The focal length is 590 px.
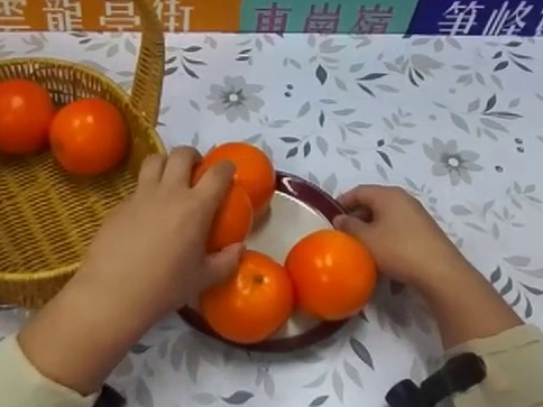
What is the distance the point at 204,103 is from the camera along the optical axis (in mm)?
705

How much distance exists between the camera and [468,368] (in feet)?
1.544

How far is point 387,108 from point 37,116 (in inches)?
16.18

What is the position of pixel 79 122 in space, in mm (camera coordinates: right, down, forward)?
(-187, -80, 559)

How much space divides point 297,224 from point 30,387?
33.9cm

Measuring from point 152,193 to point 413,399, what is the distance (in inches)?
10.61

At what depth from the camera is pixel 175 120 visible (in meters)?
0.680

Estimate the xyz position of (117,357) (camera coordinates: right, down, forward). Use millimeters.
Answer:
(-97, 98, 362)

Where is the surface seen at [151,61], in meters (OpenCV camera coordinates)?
(-0.106, -0.126, 0.517)

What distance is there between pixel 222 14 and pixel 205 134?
19.3cm

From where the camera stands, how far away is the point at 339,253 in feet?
1.680

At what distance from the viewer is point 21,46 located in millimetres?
722

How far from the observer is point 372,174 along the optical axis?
2.228 ft

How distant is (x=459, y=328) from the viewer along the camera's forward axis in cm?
48.2

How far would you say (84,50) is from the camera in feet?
2.419

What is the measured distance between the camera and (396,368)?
54.2 cm
